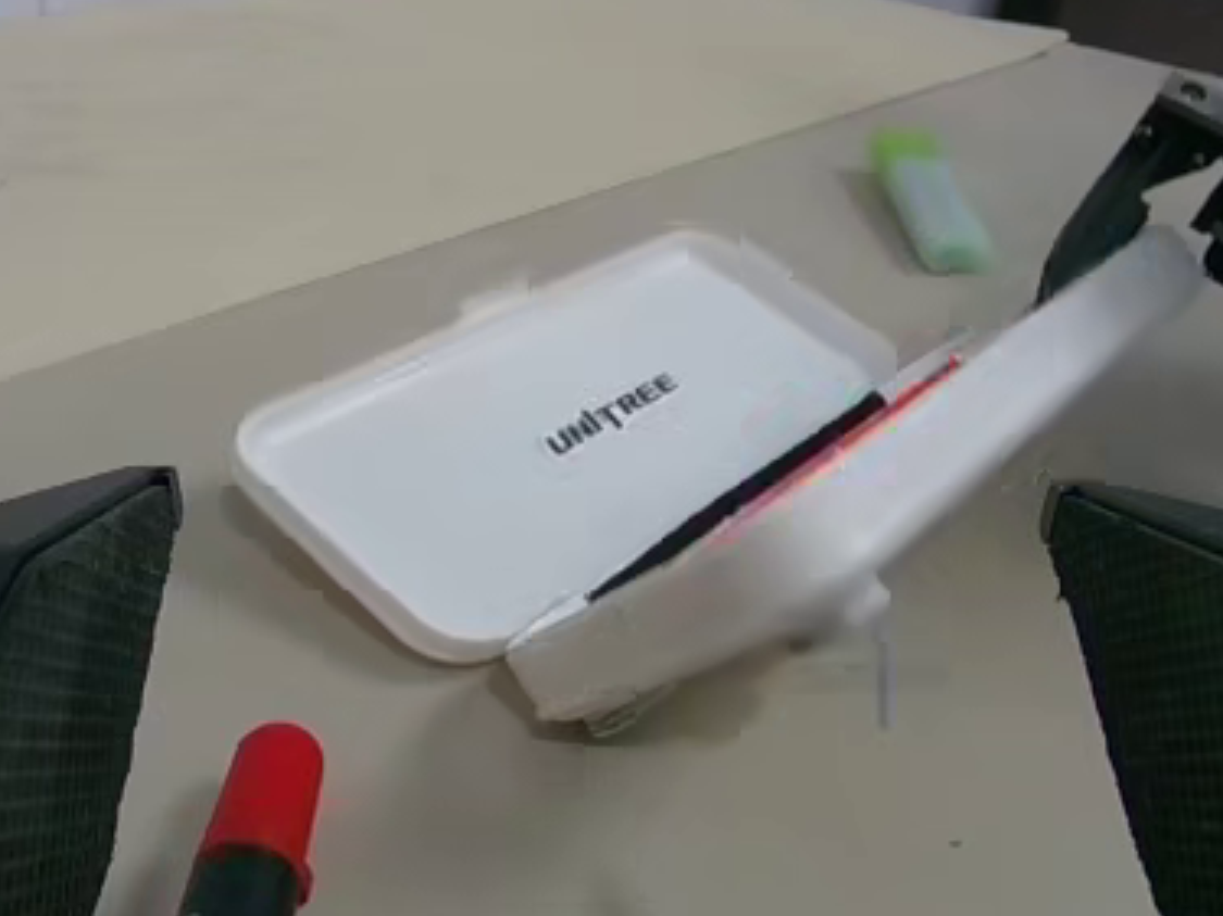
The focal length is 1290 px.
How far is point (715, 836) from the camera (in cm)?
22.8
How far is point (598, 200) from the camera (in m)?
0.495
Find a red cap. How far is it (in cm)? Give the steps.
Pixel: (265, 806)
Opposite edges: (222, 785), (311, 818)
Span in pixels = √((311 − 222)² + (818 − 785)²) = 95 px
True span ≈ 1.6 cm
Depth = focal length × true span ÷ span in pixels = 1290 × 1.6 ÷ 95 = 21.7 cm
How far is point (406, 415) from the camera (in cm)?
34.4
